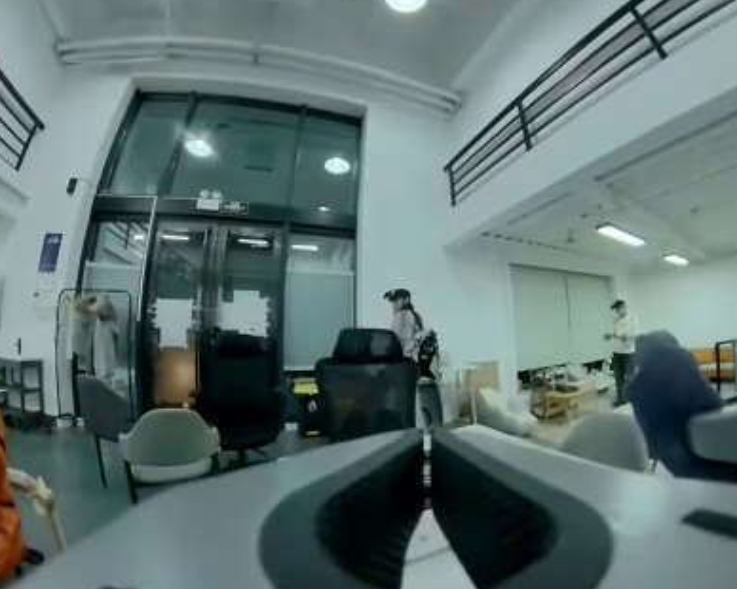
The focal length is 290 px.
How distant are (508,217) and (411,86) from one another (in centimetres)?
260.0

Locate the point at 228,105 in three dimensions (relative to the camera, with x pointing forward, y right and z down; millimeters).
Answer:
(3589, -2091, -2647)

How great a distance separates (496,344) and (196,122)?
527.4cm

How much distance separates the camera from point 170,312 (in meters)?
3.083

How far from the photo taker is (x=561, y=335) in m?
4.305

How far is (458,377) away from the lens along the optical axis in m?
3.315

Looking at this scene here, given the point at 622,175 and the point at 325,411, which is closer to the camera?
the point at 325,411

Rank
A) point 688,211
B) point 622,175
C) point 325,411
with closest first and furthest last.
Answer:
1. point 325,411
2. point 622,175
3. point 688,211

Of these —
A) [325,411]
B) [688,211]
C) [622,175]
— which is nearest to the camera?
[325,411]

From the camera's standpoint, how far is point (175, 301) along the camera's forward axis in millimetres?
3116

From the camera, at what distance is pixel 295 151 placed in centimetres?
375.8

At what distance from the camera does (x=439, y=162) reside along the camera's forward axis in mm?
3986

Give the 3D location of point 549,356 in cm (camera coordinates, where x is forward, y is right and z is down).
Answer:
(415.3, 302.2, 107.7)

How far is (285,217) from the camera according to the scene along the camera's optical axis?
349.4 cm

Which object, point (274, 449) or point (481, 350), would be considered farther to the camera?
point (481, 350)

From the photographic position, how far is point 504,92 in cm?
282.5

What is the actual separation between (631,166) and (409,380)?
9.061 feet

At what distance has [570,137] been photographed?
1.784 metres

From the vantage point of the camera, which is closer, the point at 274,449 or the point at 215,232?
the point at 274,449

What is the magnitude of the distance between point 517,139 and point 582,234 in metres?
1.913

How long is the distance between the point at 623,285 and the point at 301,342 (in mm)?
6630

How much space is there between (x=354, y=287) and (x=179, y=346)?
7.121 ft

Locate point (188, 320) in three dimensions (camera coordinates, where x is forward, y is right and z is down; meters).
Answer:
(3.132, -2.059, 0.290)
